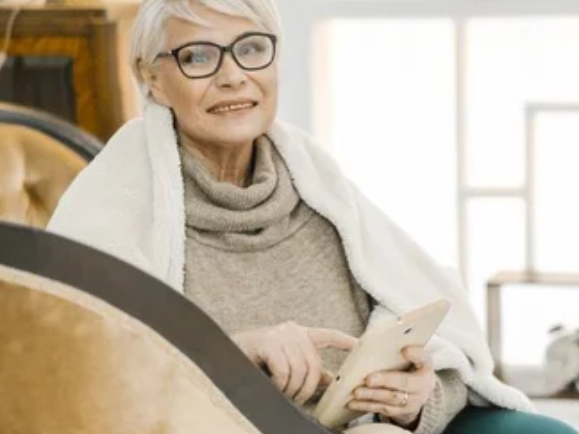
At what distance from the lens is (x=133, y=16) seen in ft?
10.3

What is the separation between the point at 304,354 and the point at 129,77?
1467 mm

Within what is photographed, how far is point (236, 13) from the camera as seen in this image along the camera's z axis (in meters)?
1.97

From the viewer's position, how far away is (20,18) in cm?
307

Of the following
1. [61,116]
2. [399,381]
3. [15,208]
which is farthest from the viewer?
[61,116]

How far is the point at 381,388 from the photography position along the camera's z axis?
5.99ft

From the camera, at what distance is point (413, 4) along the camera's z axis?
3469 millimetres

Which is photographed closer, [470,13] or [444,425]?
[444,425]

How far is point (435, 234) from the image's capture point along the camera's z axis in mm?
3537

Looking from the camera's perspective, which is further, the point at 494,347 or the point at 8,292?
the point at 494,347

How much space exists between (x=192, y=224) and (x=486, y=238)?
164 cm

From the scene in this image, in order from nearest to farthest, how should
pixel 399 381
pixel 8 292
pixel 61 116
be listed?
pixel 8 292 < pixel 399 381 < pixel 61 116

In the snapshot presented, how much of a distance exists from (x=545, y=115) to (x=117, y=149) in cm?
162

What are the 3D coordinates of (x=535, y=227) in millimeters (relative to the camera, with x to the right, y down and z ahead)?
(570, 25, 3434)

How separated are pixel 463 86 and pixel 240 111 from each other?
1.51m

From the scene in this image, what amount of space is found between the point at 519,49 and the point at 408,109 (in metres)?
0.30

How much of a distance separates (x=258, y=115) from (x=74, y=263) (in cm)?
63

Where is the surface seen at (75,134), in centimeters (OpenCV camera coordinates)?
(-39, -15, 269)

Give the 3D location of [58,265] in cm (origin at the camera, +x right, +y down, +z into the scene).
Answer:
(-22, 5, 144)

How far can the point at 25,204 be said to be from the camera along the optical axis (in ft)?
8.67

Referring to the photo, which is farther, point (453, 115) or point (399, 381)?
point (453, 115)

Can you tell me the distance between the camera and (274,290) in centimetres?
199

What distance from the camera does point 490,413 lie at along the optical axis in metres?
2.07
